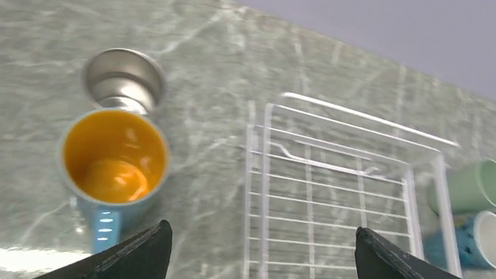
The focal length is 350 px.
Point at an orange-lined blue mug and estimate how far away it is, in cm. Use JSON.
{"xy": [114, 152], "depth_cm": 35.5}
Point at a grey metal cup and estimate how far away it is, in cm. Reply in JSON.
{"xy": [124, 79], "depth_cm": 36.7}
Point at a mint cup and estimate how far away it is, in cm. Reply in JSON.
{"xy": [479, 188], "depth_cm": 51.1}
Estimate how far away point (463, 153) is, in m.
0.69
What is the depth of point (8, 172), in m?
0.35
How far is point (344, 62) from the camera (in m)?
0.61
